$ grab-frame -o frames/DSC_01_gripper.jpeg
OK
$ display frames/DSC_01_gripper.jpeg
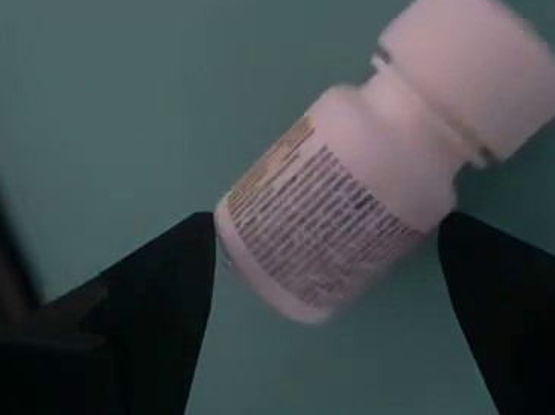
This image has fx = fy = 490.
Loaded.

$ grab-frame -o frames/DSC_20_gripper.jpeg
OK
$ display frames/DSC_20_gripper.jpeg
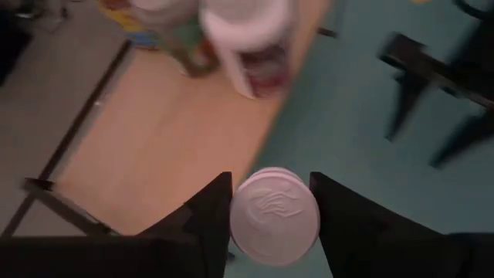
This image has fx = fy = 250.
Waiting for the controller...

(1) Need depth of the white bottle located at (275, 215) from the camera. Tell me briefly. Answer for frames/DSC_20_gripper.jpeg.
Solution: About 83 mm from the camera.
